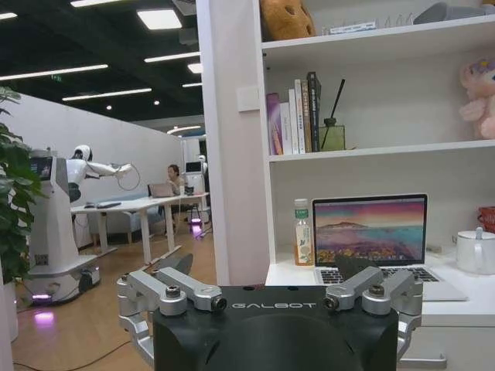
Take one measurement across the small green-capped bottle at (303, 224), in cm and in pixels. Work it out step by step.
Actual size ≈ 20.3 cm
Edge pixels: (303, 198), (304, 265)
Size in the image = sqrt((304 - 303)^2 + (265 - 198)^2) = 67 px
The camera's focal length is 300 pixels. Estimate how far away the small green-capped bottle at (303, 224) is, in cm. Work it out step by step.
Distance = focal length * actual size / size in the image = 300 * 20.3 / 67 = 90.9 cm
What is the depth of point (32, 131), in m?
3.613
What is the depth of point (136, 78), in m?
6.516
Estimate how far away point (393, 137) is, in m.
1.112
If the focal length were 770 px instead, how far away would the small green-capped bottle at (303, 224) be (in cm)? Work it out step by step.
Distance = focal length * actual size / size in the image = 770 * 20.3 / 67 = 233.3 cm
